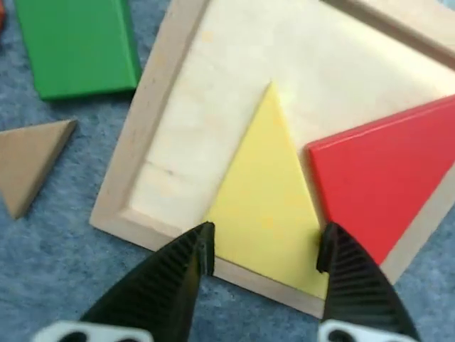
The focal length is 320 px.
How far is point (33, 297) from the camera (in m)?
0.145
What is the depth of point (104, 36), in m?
0.103
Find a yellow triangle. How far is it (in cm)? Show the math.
Position in the image: (266, 206)
Edges: (211, 220), (307, 189)
Size in the image = √((307 − 211)² + (220 − 189)²) = 101 px
Actual size ≈ 3.9 cm
Depth = focal length × actual size / size in the image = 320 × 3.9 / 101 = 12.4 cm
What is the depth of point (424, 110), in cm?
10.8
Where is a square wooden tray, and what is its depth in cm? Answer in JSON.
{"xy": [146, 114], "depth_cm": 11.0}
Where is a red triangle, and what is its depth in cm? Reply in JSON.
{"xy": [384, 185], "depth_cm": 11.5}
